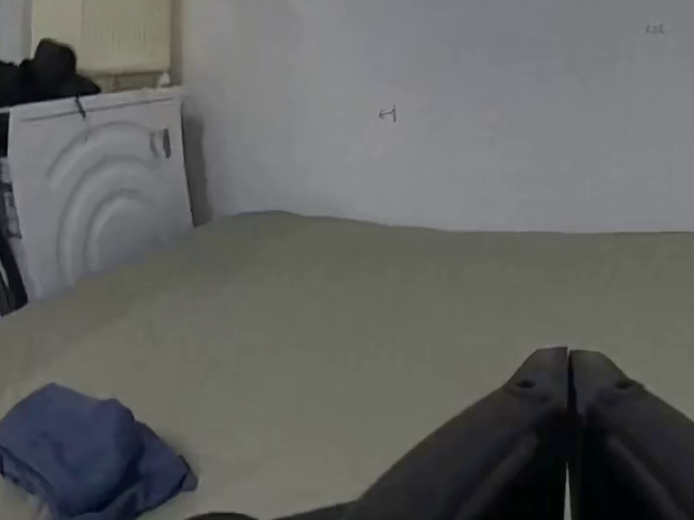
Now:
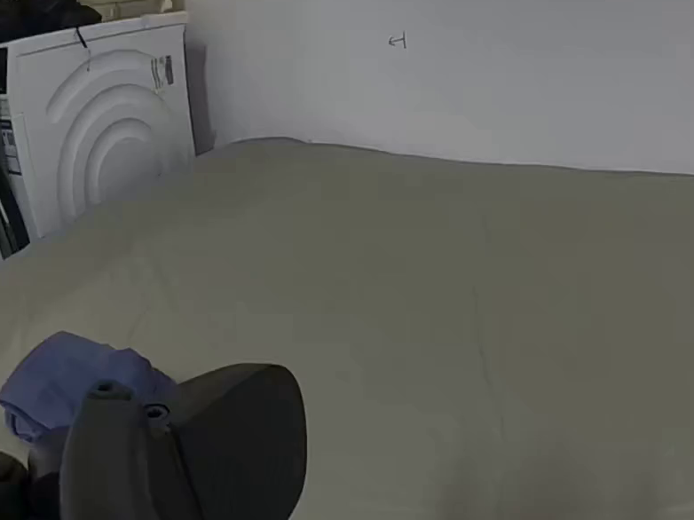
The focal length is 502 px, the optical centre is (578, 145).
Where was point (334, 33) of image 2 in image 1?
[327, 106]
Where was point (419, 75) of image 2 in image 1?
[410, 146]
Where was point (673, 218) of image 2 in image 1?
[664, 274]
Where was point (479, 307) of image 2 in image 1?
[465, 367]
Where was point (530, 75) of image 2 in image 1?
[519, 142]
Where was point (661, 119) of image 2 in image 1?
[651, 178]
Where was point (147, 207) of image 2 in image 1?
[144, 273]
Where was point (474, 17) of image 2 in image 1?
[461, 87]
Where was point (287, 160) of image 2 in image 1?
[282, 231]
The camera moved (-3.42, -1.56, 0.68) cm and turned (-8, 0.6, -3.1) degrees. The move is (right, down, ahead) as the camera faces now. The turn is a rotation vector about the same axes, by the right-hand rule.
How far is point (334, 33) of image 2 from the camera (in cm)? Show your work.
Same point in image 1: (327, 106)
Lens distortion: too large to triangulate
Depth by eye ≈ 113.2 cm
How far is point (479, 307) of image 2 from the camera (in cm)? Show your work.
Same point in image 1: (465, 367)
Lens distortion: too large to triangulate
Depth by eye ≈ 57.3 cm
